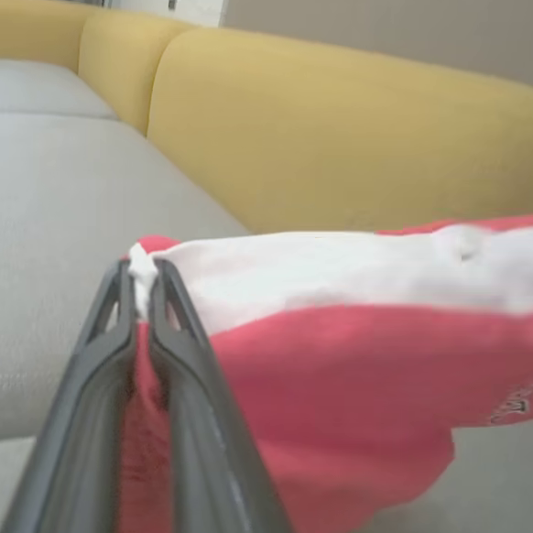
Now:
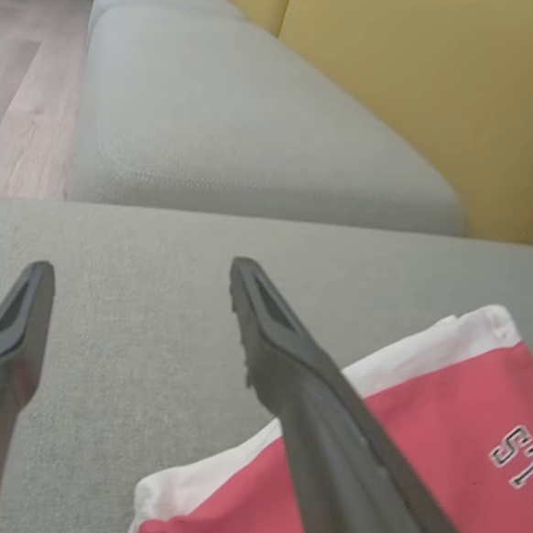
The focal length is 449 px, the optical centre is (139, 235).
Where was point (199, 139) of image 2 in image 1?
[60, 313]
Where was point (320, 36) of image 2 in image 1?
[185, 136]
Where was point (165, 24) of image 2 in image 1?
[27, 138]
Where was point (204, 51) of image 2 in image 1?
[68, 173]
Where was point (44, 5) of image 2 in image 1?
out of view
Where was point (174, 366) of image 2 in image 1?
out of view
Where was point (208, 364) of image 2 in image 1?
out of view
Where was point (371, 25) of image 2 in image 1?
[228, 131]
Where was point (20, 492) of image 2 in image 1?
out of view
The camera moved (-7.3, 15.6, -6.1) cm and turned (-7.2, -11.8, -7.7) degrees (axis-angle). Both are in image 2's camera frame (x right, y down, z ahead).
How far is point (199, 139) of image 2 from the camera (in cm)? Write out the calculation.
In image 1: (60, 313)
Lens distortion: small
Without the rotation = (60, 313) rotated by (7.2, 11.8, 7.7) degrees = (148, 250)
Shift in y = 250 − 139 = 111 px
Pixels from centre = 250 − 235 = 15 px
Depth = (focal length × move down − pixels from centre × move ahead) / shift = (449 × 15.6 − 15 × (-6.1)) / 111 = (7004.4 − (-91.5)) / 111 = 7095.9 / 111 = 63.9 cm
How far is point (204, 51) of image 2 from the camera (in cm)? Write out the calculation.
In image 1: (68, 173)
Lens distortion: small
Without the rotation = (68, 173) rotated by (7.2, 11.8, 7.7) degrees = (173, 112)
Shift in y = 112 − 51 = 61 px
Pixels from centre = 112 − 235 = -123 px
Depth = (focal length × move down − pixels from centre × move ahead) / shift = (449 × 15.6 − (-123) × (-6.1)) / 61 = (7004.4 − 750.3) / 61 = 6254.1 / 61 = 102.5 cm
